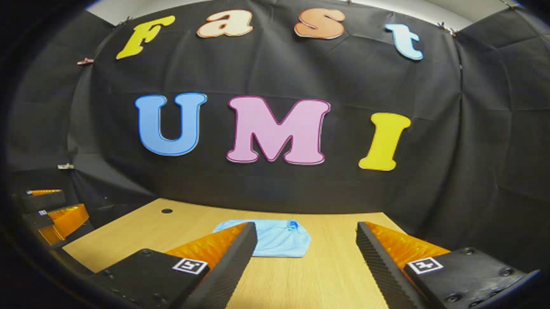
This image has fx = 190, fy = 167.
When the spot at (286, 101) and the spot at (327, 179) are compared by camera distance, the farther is the spot at (327, 179).
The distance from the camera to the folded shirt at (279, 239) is 61 cm.
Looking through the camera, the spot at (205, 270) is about 7 cm away.
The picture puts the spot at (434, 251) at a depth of 6 cm.
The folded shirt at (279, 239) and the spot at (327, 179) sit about 32 cm from each other.
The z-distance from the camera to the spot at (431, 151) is 65 cm.
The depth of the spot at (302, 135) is 68 cm.
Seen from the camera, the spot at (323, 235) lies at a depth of 63 cm.
